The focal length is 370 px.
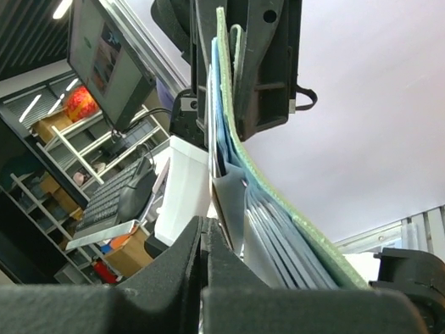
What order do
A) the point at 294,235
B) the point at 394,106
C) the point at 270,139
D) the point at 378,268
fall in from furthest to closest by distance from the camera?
the point at 270,139
the point at 394,106
the point at 378,268
the point at 294,235

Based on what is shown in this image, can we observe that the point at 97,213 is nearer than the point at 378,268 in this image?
No

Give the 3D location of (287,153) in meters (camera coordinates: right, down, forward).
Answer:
(0.128, -0.025, 0.718)

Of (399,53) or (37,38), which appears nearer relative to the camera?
(399,53)

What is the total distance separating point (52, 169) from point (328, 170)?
13.565ft

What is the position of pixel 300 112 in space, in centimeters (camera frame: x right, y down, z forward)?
(14.2, -9.8, 67.1)

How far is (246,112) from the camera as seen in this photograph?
0.593ft

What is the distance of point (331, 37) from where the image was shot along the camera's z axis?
0.59m

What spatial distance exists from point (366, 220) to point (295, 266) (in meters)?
0.67

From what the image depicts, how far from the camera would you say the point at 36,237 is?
164.97 inches

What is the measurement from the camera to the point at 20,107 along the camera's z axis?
4.29 meters

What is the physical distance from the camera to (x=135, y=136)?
15.799 ft

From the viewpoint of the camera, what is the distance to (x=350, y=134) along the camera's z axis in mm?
657

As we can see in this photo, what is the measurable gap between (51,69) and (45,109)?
65.0cm

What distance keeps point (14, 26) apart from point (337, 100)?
13.351 feet

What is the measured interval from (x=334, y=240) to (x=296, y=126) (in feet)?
0.88

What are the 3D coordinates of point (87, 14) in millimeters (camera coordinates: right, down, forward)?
(-223, -253, 606)

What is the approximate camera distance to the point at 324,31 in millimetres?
593

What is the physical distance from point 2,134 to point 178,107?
4.62 m

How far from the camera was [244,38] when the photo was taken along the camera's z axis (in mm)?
203

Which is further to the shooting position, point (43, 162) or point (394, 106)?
point (43, 162)

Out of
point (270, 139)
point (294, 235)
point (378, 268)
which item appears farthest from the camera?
point (270, 139)

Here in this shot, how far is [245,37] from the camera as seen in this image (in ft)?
0.67
